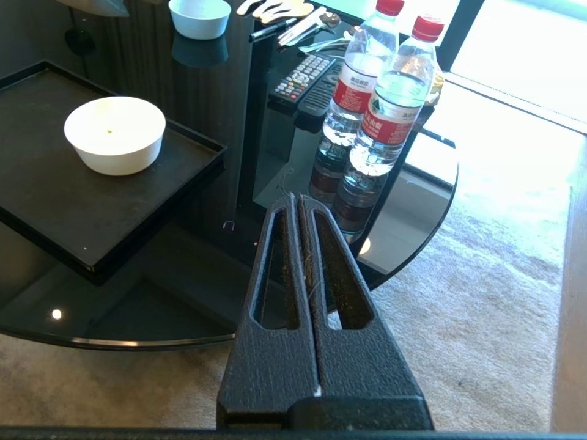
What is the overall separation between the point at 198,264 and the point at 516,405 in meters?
0.81

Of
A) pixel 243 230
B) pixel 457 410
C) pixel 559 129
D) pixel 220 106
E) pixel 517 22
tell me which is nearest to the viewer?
pixel 243 230

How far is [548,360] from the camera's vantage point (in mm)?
956

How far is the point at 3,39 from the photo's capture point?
0.65 metres

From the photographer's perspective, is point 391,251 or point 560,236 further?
point 560,236

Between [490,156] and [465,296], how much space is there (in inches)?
26.05

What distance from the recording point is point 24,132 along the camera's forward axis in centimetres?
50.6

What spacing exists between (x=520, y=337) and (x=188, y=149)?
2.982 feet

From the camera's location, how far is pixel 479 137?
152.9 centimetres

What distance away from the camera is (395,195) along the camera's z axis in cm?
55.9

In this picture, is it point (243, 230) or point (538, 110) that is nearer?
point (243, 230)

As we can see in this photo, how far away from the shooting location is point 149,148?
468mm

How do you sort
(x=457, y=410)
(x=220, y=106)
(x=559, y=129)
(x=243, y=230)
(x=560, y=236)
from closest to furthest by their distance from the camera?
(x=243, y=230) < (x=220, y=106) < (x=457, y=410) < (x=560, y=236) < (x=559, y=129)

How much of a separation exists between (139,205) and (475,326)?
2.788 feet

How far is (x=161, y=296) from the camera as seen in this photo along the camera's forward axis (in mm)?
394

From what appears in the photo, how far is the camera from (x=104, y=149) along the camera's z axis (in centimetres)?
50.7

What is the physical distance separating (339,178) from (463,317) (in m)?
0.62

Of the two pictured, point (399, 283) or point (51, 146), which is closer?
point (51, 146)

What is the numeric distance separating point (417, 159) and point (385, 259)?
8.47 inches

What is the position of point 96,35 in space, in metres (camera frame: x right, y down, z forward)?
(-0.371, -0.347, 0.711)

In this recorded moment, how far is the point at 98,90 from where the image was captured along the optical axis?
0.58 meters

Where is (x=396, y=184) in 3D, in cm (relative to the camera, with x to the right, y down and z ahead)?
(14.6, -5.0, 57.6)

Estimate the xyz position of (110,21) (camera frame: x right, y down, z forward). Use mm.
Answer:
(-365, -397, 758)
